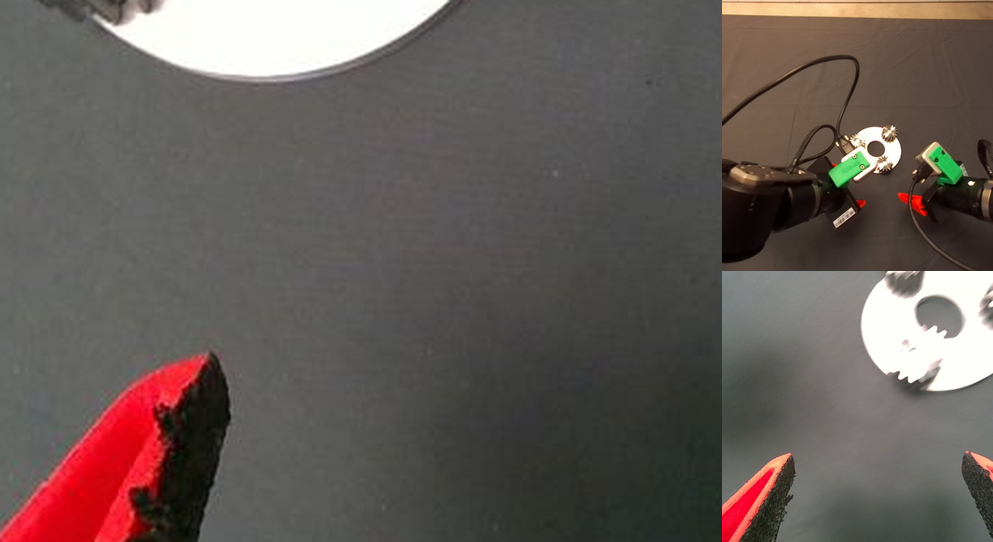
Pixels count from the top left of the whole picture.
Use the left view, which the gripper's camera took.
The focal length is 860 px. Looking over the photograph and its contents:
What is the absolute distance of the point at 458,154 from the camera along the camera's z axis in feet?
0.69

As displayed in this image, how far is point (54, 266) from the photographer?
21.9 cm

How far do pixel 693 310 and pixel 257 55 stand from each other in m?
0.12

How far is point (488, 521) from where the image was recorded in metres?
0.21

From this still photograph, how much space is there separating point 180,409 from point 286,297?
12.6 centimetres

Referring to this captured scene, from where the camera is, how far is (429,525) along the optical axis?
0.21 m

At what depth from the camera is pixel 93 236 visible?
0.715ft

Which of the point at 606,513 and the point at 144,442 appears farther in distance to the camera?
the point at 606,513

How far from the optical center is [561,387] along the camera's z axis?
206 mm

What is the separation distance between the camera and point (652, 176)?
205 mm

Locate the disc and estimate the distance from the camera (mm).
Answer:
(284,3), 210 mm

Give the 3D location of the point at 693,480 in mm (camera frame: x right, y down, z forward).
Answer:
(80, 50, 202)

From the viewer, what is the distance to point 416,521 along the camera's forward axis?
20.8cm

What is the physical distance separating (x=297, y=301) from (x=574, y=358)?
0.225 feet

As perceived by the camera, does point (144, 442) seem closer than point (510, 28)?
Yes

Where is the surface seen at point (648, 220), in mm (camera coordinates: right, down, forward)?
(71, -12, 205)

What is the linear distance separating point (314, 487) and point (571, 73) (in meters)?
0.12
